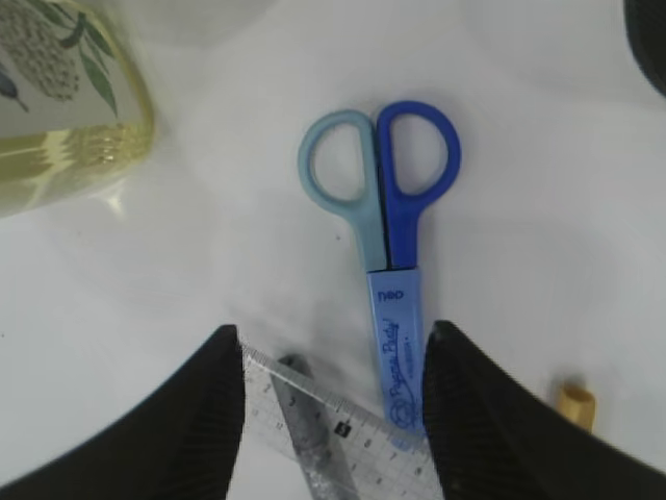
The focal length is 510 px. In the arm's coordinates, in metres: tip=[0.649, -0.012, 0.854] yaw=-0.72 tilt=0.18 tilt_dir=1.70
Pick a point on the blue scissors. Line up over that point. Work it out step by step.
Blue scissors: pixel (386, 235)
Going straight down, the gripper lands at: (351, 249)
Offset right in the image ~ 0.012 m
Offset up in the image ~ 0.006 m
Image right, in the arm's axes = (cos(yaw), sin(yaw)) = (cos(-0.72), sin(-0.72)) = (0.752, -0.659)
Image up, in the arm's axes = (-sin(yaw), cos(yaw)) = (0.659, 0.752)
Move = offset right * image right + offset up * image up = 0.012 * (0.752, -0.659) + 0.006 * (0.659, 0.752) = (0.013, -0.003) m
Target = tip + move = (0.649, -0.012) + (0.013, -0.003) = (0.662, -0.015) m
Distance to move = sqrt(0.013**2 + (-0.003)**2) = 0.013 m
Already lined up (within 0.02 m)? 0.013 < 0.02, so yes
